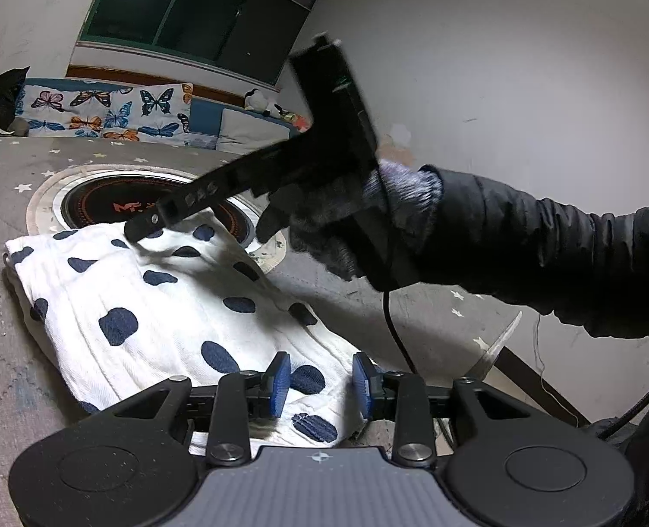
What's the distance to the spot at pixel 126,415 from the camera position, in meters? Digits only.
0.07
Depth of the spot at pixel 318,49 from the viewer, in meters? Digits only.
0.15
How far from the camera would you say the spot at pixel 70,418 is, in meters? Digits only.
0.11
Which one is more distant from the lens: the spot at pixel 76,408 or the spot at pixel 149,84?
spot at pixel 149,84
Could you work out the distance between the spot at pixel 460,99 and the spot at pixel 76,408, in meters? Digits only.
2.32
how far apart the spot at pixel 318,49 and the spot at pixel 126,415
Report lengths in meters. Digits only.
0.19
